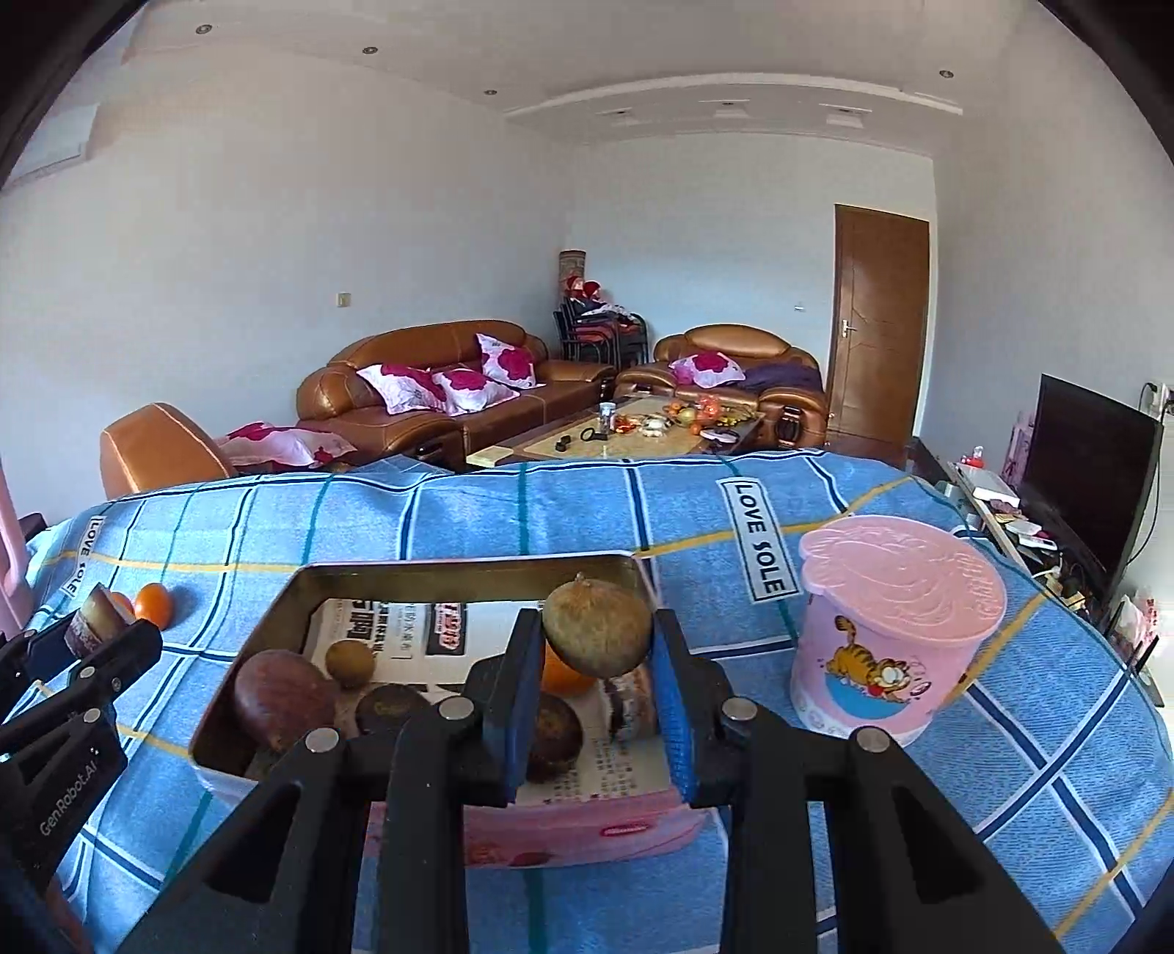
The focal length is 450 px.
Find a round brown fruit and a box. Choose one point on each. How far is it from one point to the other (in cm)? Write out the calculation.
Round brown fruit: at (596, 624), depth ~ 10.8 cm
Box: at (613, 809), depth ~ 11.1 cm
Gap in the image plane ~ 6.1 cm
Depth gap = 11.1 - 10.8 = 0.3 cm
Distance = sqrt(gap in the image plane**2 + depth gap**2) = sqrt(6.1**2 + 0.3**2) = 6.1 cm
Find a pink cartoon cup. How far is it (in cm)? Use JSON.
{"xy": [907, 601], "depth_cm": 14.2}
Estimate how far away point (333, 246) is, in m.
2.011
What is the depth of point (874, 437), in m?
3.495
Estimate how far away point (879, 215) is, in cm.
270.7
